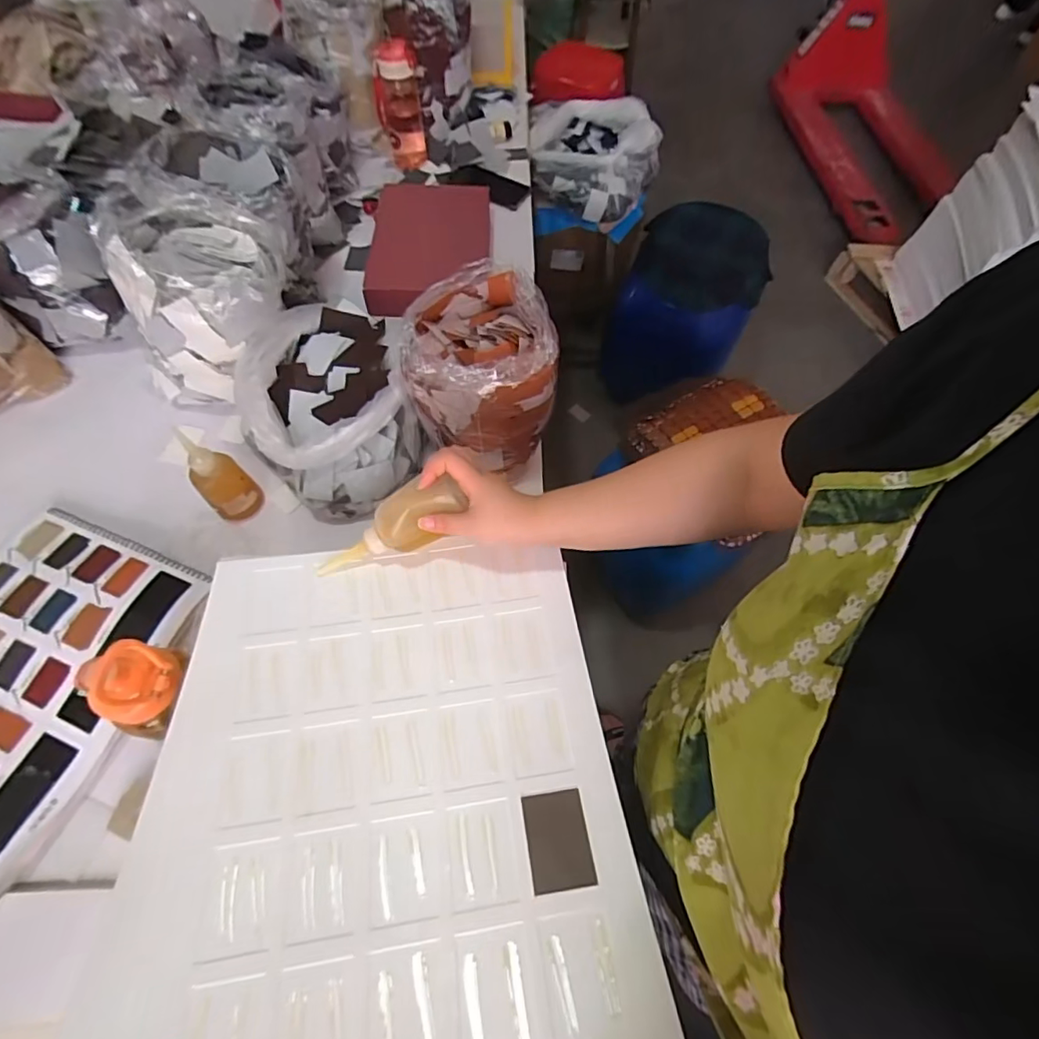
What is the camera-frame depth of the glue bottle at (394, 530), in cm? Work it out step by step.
Edges: (320, 574), (454, 480)
True span parallel to the image plane ~ 16.5 cm
Apparent span = sqrt((454 - 320)**2 + (574 - 480)**2) = 164 px
Focal length ~ 530 px
Distance from the camera = focal length * true span / apparent span = 530 * 16.5 / 164 = 53.3 cm
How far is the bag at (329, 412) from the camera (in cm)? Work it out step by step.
Edges: (327, 304), (327, 522)
True span parallel to the image plane ~ 30.8 cm
Apparent span = 522 - 304 = 218 px
Distance from the camera = focal length * true span / apparent span = 530 * 30.8 / 218 = 74.9 cm
